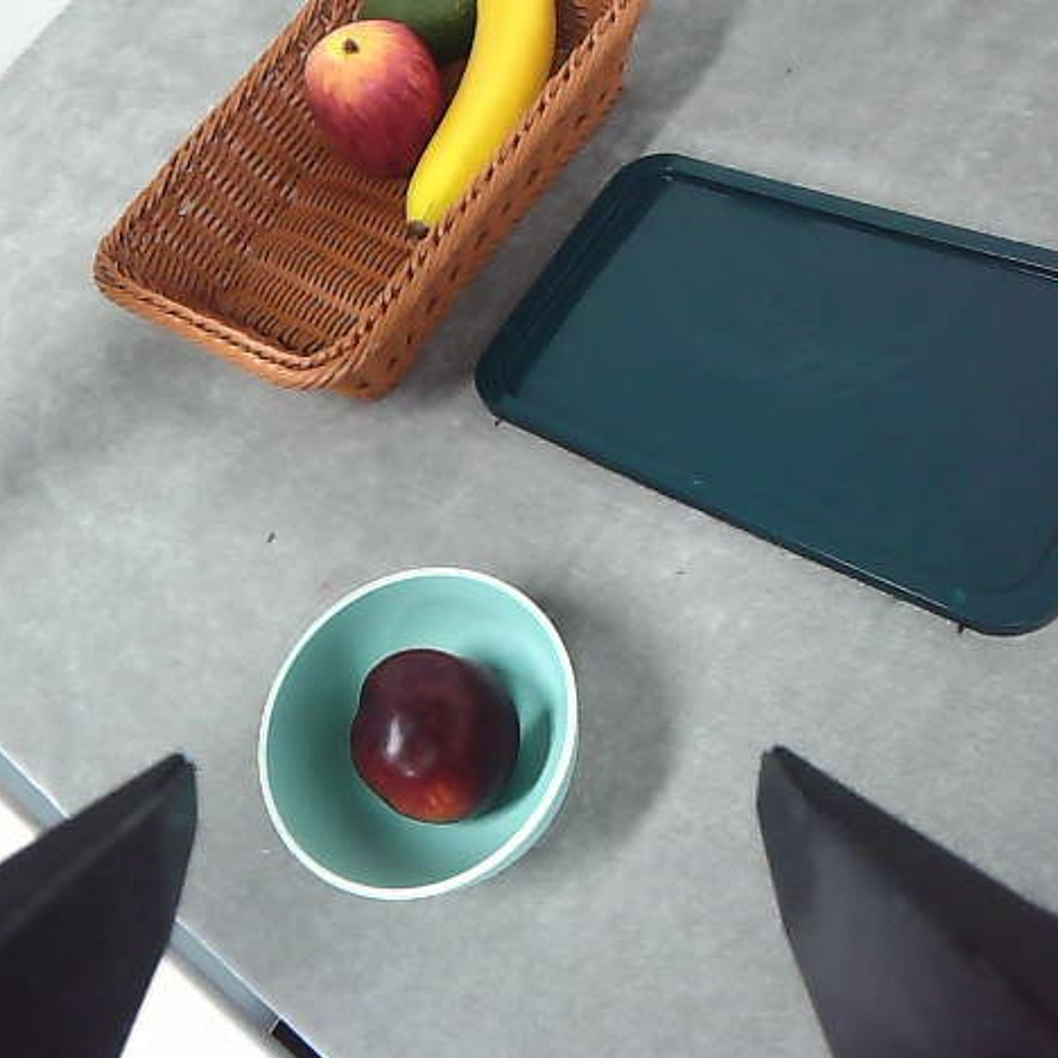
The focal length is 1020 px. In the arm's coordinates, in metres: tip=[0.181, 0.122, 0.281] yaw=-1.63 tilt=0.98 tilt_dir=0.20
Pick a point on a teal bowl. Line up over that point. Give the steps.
Teal bowl: at (365, 848)
Going straight down, the gripper lands at: (755, 1035)
Gap right in the image ≈ -0.124 m
Gap up in the image ≈ 0.060 m
Image right, in the arm's axes = (cos(yaw), sin(yaw)) = (cos(-1.63), sin(-1.63)) = (-0.059, -0.998)
Image up, in the arm's axes = (-sin(yaw), cos(yaw)) = (0.998, -0.059)
Move = gap right * image right + gap up * image up = -0.124 * (-0.059, -0.998) + 0.060 * (0.998, -0.059) = (0.067, 0.120) m
Goal = tip + move = (0.181, 0.122) + (0.067, 0.120) = (0.248, 0.242) m
Distance to move = sqrt(0.067^2 + 0.120^2) = 0.137 m
Lined up to begin with (within 0.02 m)? 0.137 >= 0.02, so no
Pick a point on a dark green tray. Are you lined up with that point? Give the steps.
Dark green tray: at (928, 405)
Going straight down, the gripper lands at: (755, 1035)
Gap right in the image ≈ 0.098 m
Gap up in the image ≈ 0.219 m
Image right, in the arm's axes = (cos(yaw), sin(yaw)) = (cos(-1.63), sin(-1.63)) = (-0.059, -0.998)
Image up, in the arm's axes = (-sin(yaw), cos(yaw)) = (0.998, -0.059)
Move = gap right * image right + gap up * image up = 0.098 * (-0.059, -0.998) + 0.219 * (0.998, -0.059) = (0.213, -0.111) m
Goal = tip + move = (0.181, 0.122) + (0.213, -0.111) = (0.394, 0.011) m
Distance to move = sqrt(0.213^2 + (-0.111)^2) = 0.240 m
Lined up (within 0.02 m)? 0.240 >= 0.02, so no
